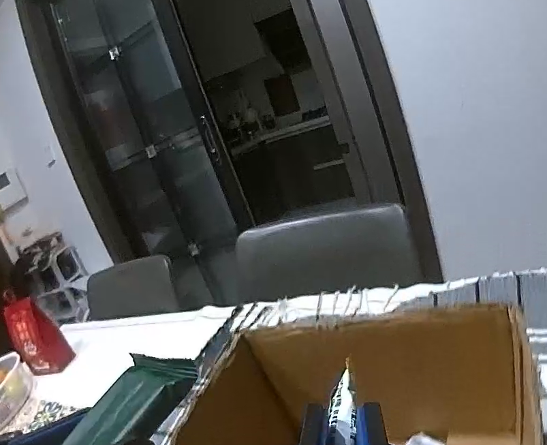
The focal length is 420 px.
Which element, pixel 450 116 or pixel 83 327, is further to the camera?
pixel 450 116

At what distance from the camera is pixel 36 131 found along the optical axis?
6.392 feet

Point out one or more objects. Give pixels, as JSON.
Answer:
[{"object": "small packet", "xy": [428, 443]}]

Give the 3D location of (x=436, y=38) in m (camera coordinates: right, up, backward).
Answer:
(0.453, 0.568, -1.102)

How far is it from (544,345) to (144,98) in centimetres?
177.3

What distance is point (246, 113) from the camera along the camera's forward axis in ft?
12.990

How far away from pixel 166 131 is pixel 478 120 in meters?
1.248

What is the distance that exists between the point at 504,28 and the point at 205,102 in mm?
1108

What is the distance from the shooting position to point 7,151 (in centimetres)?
211.0

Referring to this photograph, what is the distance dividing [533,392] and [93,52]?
208.9 cm

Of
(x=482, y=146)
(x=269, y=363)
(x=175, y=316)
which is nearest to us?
(x=269, y=363)

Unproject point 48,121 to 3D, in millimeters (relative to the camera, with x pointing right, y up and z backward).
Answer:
(-1150, 554, -1889)

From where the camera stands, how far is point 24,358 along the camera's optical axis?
2.830 ft

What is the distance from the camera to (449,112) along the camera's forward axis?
1178 millimetres

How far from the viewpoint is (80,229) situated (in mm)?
2102

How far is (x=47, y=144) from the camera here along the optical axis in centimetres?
195.4

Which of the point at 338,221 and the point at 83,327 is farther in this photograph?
the point at 83,327

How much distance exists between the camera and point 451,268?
137.5 centimetres
